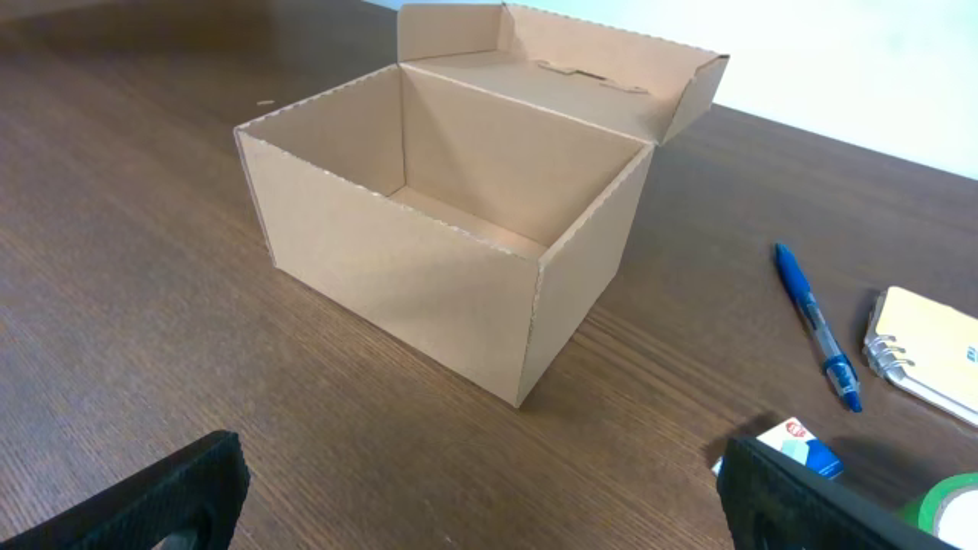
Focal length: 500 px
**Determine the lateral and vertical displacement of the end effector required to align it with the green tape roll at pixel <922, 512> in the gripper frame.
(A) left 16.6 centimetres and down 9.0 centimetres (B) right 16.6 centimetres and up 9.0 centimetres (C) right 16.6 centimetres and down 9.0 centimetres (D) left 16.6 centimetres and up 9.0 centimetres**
(C)

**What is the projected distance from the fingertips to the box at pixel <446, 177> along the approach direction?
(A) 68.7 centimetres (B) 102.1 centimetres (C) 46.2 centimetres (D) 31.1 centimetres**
(D)

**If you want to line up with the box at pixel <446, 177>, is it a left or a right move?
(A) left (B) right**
(A)

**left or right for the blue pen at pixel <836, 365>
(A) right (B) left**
(A)

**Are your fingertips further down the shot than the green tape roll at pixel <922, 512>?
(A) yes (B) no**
(B)

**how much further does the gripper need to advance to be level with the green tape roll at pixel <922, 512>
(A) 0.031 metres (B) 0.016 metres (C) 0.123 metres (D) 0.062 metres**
(D)

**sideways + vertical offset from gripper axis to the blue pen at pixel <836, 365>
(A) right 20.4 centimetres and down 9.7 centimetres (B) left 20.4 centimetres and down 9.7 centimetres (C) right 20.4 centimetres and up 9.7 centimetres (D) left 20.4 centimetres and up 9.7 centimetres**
(A)

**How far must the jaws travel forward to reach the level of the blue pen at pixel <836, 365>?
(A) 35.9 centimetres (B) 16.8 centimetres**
(B)

